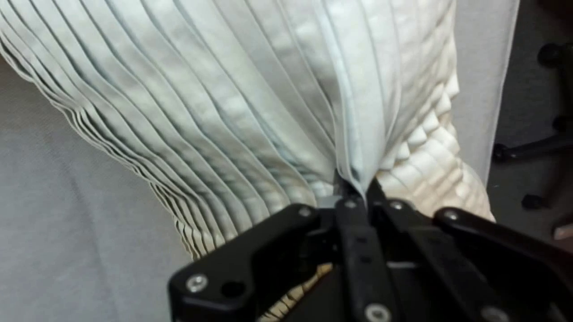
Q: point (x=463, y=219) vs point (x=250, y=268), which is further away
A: Point (x=463, y=219)
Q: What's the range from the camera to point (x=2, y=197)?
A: 366 millimeters
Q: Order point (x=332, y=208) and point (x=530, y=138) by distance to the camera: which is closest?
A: Point (x=332, y=208)
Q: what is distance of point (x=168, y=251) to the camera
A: 459 millimeters
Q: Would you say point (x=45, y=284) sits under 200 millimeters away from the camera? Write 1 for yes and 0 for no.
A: 0
